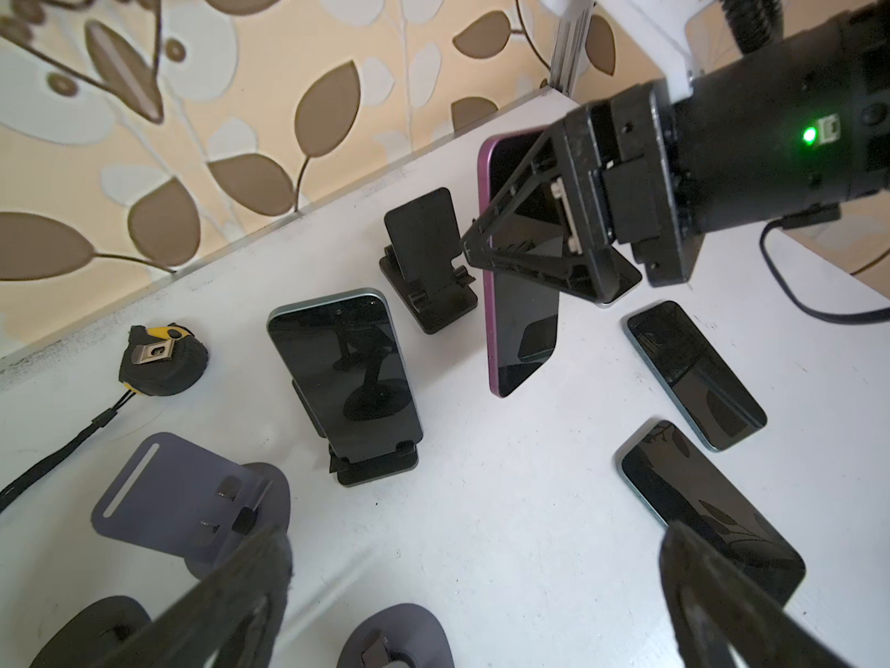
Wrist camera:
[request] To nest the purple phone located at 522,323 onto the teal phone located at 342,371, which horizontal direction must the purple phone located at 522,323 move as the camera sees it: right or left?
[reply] left
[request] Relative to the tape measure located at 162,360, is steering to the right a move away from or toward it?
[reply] away from
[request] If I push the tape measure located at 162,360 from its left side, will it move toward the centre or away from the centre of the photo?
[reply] toward the centre
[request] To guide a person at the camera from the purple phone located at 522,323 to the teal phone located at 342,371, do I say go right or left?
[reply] left
